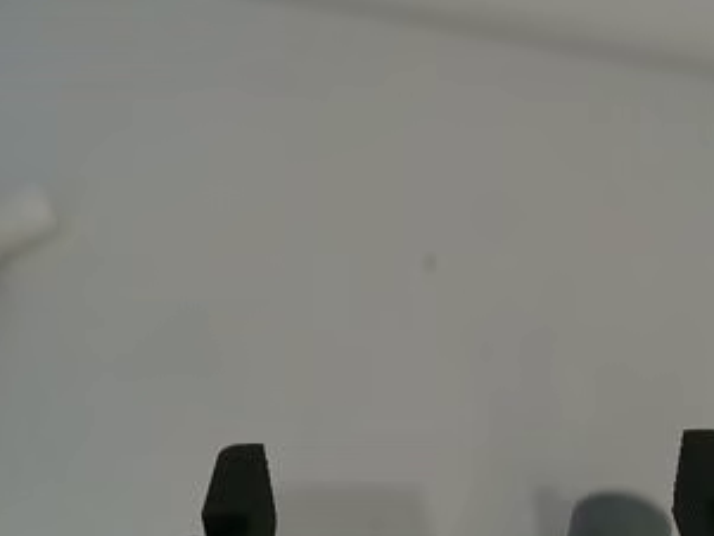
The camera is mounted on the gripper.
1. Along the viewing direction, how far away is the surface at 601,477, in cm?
around 30.3 centimeters
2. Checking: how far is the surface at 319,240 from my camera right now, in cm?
around 39.5 centimeters
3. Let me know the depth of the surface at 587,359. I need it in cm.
around 33.5 centimeters
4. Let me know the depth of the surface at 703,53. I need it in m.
around 0.450 meters
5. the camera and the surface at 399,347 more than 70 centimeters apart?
no
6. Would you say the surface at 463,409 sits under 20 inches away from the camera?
yes
